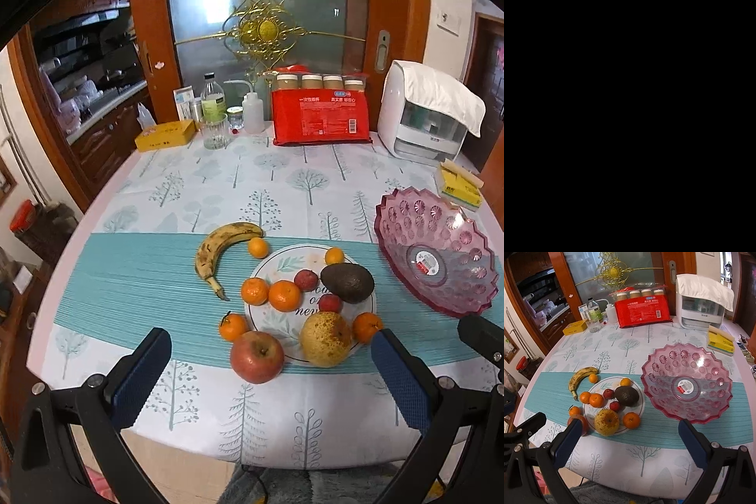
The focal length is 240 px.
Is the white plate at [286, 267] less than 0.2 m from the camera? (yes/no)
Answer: No.
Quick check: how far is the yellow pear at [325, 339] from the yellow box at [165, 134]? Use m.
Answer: 0.694 m.
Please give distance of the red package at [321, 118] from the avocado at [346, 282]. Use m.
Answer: 0.461 m.
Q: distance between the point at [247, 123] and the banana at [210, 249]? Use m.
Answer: 0.465 m.
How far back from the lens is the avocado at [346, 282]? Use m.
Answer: 0.308 m.
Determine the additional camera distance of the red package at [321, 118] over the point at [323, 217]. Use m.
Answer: 0.097 m.
